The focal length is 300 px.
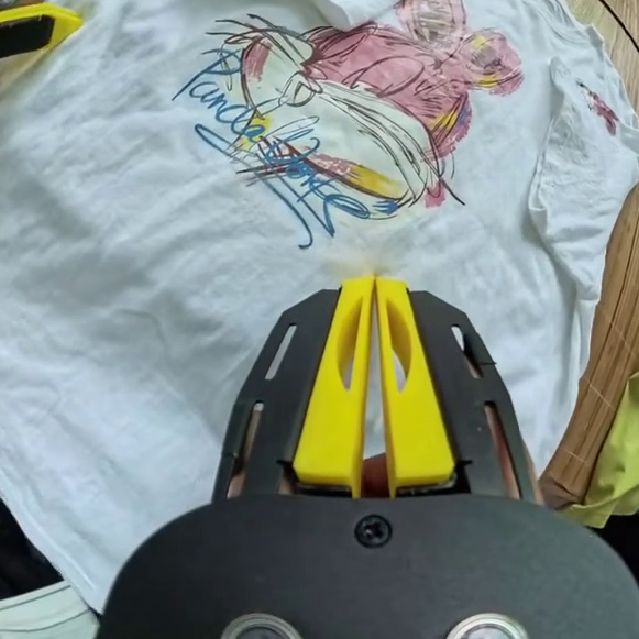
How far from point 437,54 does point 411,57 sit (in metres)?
0.025

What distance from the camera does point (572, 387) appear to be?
0.200 m

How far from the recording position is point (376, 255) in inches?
6.99

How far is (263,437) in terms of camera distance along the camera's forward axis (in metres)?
0.070

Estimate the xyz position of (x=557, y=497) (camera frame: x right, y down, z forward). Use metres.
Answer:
(0.244, 0.201, 0.231)

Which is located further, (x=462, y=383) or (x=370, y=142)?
(x=370, y=142)

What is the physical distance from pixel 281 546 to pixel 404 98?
0.236 m

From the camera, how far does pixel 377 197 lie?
0.572 ft

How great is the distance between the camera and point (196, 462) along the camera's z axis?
0.534 feet

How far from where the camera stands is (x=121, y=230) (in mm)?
151

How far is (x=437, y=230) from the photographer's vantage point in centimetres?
18.3

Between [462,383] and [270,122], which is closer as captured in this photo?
[462,383]

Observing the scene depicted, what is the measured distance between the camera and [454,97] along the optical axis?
0.175 m

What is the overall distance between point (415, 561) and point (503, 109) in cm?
28.6

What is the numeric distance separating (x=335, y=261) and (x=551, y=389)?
206 mm

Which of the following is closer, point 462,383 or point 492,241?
point 462,383

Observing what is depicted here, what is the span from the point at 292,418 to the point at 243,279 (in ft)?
0.352

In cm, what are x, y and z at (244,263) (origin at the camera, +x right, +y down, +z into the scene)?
(-4.1, -3.0, 16.4)

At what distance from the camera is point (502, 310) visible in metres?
0.195

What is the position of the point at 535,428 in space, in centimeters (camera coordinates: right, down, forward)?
(17.0, 9.2, 19.8)

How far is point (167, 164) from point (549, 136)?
298 millimetres
